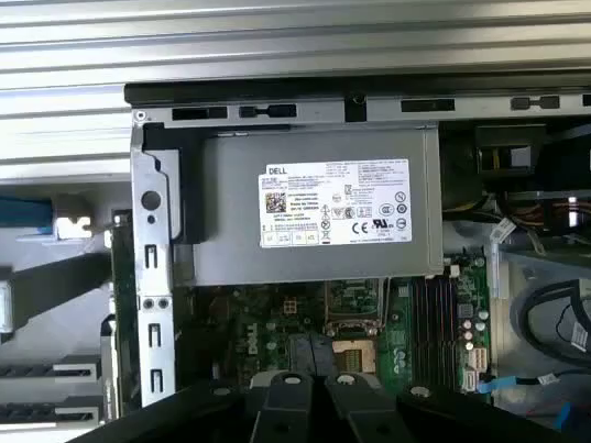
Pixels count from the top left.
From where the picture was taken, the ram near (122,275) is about 0.302 metres away.
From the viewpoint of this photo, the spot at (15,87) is 0.366 metres away.
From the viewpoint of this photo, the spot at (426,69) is 0.379 metres away.
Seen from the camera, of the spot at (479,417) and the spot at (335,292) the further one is the spot at (335,292).
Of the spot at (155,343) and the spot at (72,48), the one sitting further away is the spot at (72,48).
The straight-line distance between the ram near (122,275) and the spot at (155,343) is 0.112 metres.
